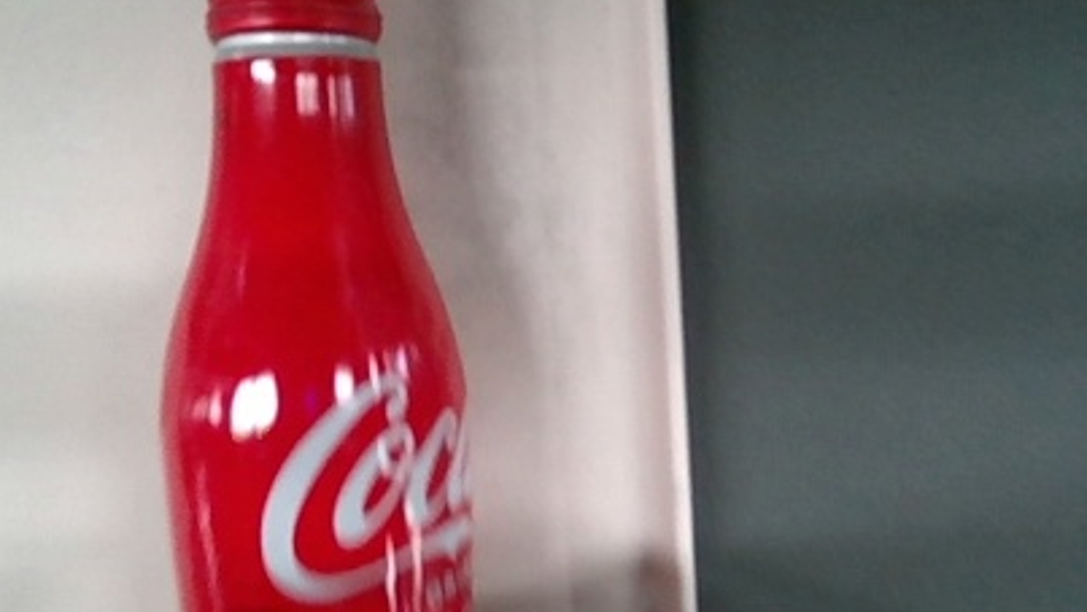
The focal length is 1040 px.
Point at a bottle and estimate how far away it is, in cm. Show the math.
Position in the image: (314, 432)
Edges: (166, 447), (465, 431)
Span in pixels = √((465 - 166)² + (447 - 431)²) = 299 px
True span ≈ 4.7 cm
Distance = focal length × true span / span in pixels = 1040 × 4.7 / 299 = 16.3 cm
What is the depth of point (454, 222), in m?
0.20
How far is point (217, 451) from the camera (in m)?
0.15
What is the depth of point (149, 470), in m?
0.21
